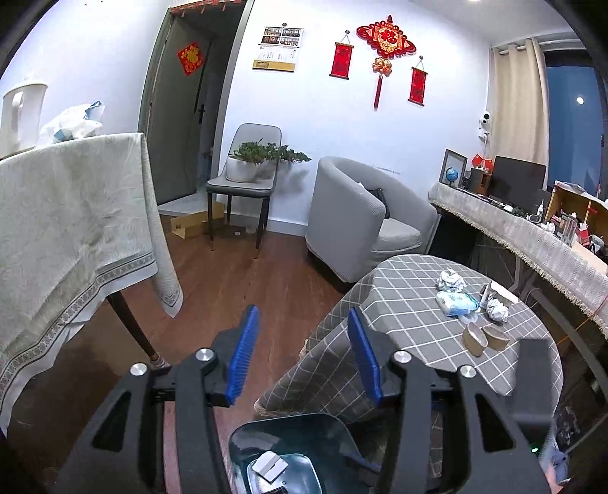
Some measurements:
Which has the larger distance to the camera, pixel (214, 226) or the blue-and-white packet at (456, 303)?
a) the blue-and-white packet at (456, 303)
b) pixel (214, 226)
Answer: b
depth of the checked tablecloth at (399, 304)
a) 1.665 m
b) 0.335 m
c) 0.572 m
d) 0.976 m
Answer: b
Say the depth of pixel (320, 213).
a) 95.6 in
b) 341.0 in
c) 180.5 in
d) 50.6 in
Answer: d
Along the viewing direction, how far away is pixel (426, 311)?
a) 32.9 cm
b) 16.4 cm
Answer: a
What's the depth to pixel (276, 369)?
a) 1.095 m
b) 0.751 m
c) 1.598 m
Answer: b
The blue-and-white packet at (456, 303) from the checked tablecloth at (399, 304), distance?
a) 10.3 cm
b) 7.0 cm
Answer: a
